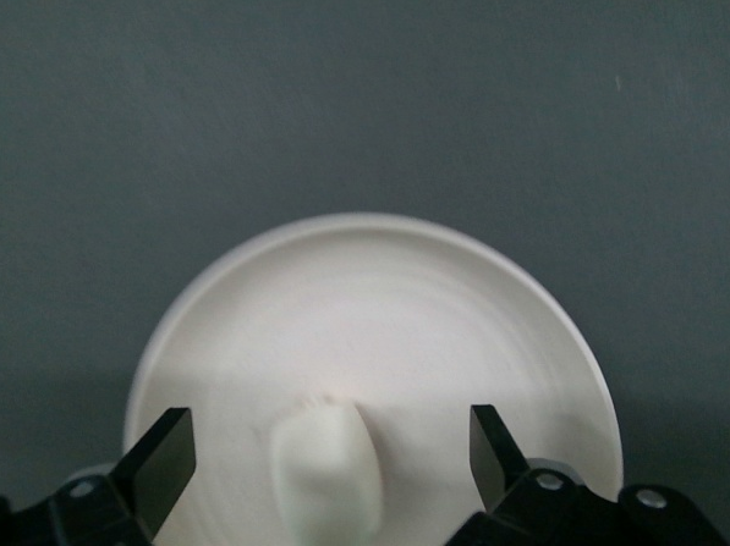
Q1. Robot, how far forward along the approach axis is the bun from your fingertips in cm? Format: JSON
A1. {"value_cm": 4.0}

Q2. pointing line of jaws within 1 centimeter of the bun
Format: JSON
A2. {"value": false}

